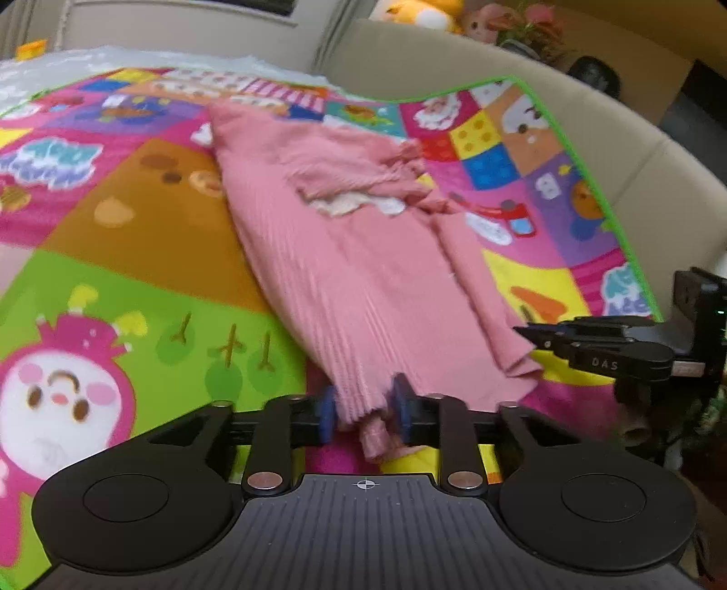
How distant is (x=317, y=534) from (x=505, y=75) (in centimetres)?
80.2

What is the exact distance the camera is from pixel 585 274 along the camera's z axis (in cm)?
43.8

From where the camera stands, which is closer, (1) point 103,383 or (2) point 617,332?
(1) point 103,383

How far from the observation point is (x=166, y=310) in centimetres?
16.4

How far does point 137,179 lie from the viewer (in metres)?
0.22

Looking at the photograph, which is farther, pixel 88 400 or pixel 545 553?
pixel 88 400

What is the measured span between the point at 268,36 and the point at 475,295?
7.280 ft

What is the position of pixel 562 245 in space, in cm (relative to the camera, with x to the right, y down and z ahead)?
(31.6, -8.7, 47.4)

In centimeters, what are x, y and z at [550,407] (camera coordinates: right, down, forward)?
(15.6, 9.1, 24.5)

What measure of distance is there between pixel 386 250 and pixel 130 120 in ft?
1.18

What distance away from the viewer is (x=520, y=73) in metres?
0.54

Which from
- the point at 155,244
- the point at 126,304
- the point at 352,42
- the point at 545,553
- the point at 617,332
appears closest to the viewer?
the point at 545,553

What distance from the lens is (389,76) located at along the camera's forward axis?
87.3 centimetres

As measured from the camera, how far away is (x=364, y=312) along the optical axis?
0.18 metres

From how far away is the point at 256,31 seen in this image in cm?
152.9

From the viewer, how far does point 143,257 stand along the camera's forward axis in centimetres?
17.8

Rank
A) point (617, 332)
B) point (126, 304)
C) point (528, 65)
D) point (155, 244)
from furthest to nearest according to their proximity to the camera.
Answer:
point (528, 65) → point (617, 332) → point (155, 244) → point (126, 304)

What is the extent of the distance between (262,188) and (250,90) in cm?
55.8

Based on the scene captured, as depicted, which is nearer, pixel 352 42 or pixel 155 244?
pixel 155 244

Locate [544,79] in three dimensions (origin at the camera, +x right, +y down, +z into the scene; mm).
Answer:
(356, -439, 499)

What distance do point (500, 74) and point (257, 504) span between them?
80.9 cm

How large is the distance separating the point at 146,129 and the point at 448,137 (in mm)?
598

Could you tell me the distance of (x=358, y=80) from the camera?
1.00 m
